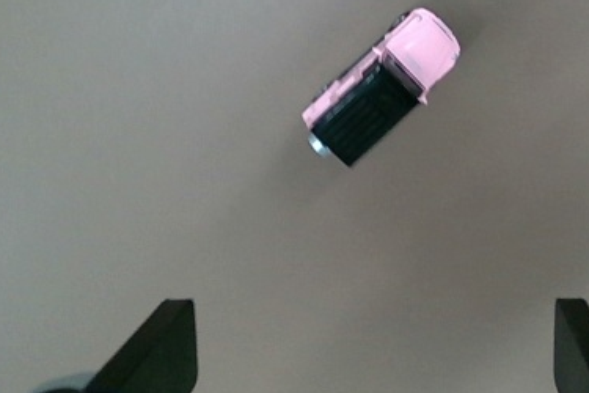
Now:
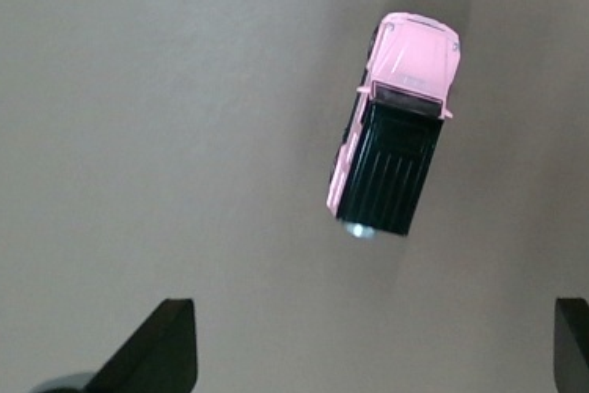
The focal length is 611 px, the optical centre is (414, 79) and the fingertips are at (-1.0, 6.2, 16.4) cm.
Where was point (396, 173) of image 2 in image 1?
[368, 121]
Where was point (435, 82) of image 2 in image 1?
[427, 73]
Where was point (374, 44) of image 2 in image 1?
[400, 24]
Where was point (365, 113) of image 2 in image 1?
[369, 68]
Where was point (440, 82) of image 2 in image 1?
[430, 75]
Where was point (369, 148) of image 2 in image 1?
[358, 93]
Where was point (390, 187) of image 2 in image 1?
[358, 128]
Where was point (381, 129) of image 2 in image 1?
[375, 84]
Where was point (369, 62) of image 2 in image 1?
[390, 34]
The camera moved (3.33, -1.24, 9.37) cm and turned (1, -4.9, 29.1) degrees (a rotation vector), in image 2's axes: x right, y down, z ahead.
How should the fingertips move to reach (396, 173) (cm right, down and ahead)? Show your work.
Match in image 1: (368, 121)
Lens distortion: small
Corrected for the turn = (368, 121) rotated by (-1, 4.9, -29.1) degrees = (447, 135)
Shift in x = 447 - 396 = 51 px
Pixels from centre = 447 - 414 = 33 px
Depth = (focal length * move right - pixels from centre * move ahead) / shift = (611 * 3.33 - 33 * 9.37) / 51 = (2034.63 - 309.21) / 51 = 1725.42 / 51 = 33.8 cm
Right of the camera = (x - centre x) * depth / focal length = (396 - 414) * 33.8 / 611 = -1.0 cm
Down from the camera = (y - centre y) * depth / focal length = (173 - 79) * 33.8 / 611 = 5.2 cm
From the fingertips = (right, down, depth) - fingertips = (-1.0, 5.2, 33.8) - (-1.0, 6.2, 16.4) = (0.0, -1.0, 17.4) cm
Between the fingers? no
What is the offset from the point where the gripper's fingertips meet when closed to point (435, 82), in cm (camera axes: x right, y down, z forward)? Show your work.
Match in image 1: (427, 73)
Lens distortion: small
Corrected for the turn = (427, 73) rotated by (-1, 4.9, -29.1) degrees = (475, 65)
Shift in x = 475 - 435 = 40 px
Pixels from centre = 475 - 414 = 61 px
Depth = (focal length * move right - pixels from centre * move ahead) / shift = (611 * 3.33 - 61 * 9.37) / 40 = (2034.63 - 571.57) / 40 = 1463.06 / 40 = 36.6 cm
Right of the camera = (x - centre x) * depth / focal length = (435 - 414) * 36.6 / 611 = 1.3 cm
Down from the camera = (y - centre y) * depth / focal length = (82 - 79) * 36.6 / 611 = 0.2 cm
From the fingertips = (right, down, depth) - fingertips = (1.3, 0.2, 36.6) - (-1.0, 6.2, 16.4) = (2.3, -6.0, 20.2) cm
Between the fingers? no
